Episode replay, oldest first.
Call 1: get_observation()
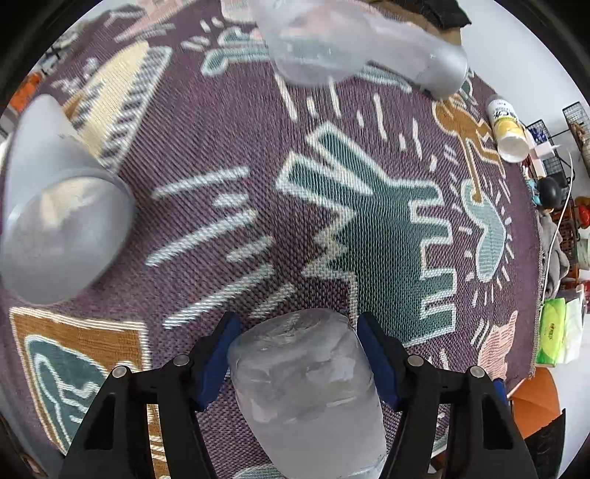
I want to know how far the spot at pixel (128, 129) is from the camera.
11.7 centimetres

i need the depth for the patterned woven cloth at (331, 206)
14.5 centimetres

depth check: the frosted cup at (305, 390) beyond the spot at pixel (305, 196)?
nope

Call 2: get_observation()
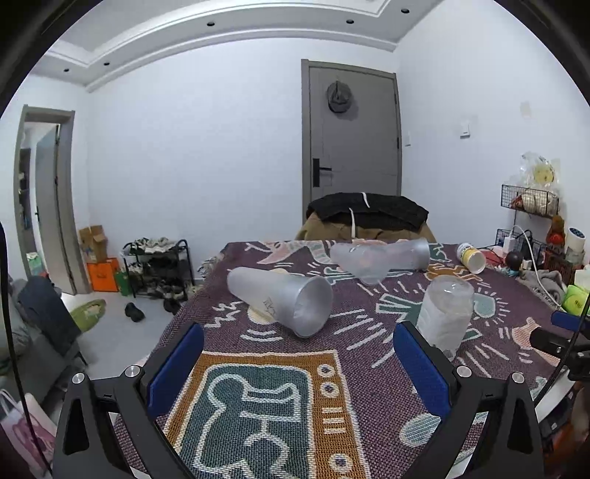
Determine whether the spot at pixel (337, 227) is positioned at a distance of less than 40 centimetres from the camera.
nope

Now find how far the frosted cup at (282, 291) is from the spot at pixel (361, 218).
65.0 centimetres

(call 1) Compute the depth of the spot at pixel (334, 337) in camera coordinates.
8.8 centimetres

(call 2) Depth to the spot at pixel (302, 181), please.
176.0 centimetres

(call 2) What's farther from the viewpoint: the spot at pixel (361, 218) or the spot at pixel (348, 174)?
the spot at pixel (348, 174)

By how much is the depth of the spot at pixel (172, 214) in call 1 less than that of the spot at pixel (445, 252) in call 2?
49.4 centimetres

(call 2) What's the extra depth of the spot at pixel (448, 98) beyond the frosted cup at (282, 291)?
65.3 centimetres

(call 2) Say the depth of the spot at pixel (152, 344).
121.8 centimetres

